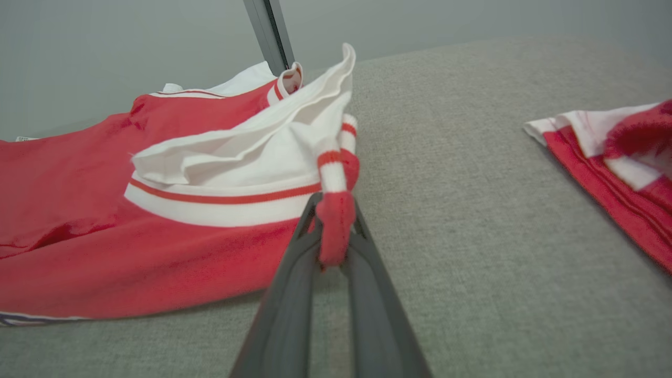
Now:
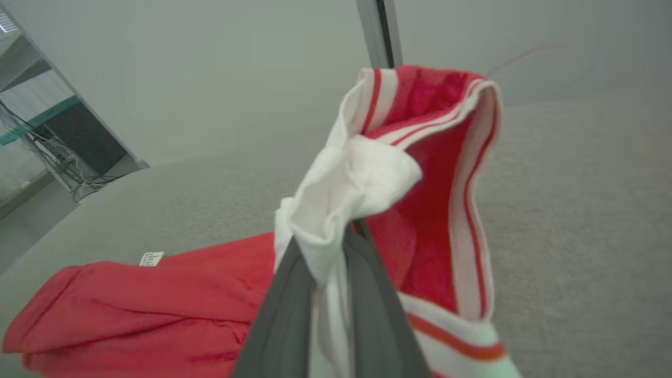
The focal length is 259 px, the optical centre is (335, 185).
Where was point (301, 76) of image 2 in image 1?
[169, 32]
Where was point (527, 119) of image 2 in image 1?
[374, 64]
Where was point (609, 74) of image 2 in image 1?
[466, 37]
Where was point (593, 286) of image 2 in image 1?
[387, 194]
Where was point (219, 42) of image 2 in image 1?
out of view
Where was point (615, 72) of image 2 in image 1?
[471, 35]
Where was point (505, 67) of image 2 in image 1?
[380, 28]
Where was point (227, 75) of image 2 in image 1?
[75, 30]
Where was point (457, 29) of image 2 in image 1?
out of view
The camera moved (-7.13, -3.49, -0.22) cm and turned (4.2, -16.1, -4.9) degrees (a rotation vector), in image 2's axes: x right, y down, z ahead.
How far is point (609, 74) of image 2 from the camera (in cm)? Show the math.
In image 1: (466, 37)
Lens distortion: too large to triangulate
Depth ≈ 44.3 cm
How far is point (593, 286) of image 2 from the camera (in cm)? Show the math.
In image 1: (387, 194)
Lens distortion: too large to triangulate
Depth ≈ 13.2 cm
